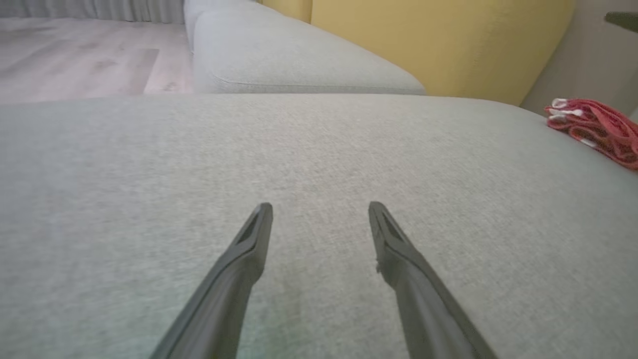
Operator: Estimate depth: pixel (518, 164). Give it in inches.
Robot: 9 inches or so.
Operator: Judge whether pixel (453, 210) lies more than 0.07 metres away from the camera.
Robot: Yep
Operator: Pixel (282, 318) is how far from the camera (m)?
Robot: Around 0.09 metres.
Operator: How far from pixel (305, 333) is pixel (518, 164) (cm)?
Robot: Around 25 centimetres, point to point.
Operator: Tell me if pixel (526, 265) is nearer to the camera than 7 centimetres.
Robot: Nope
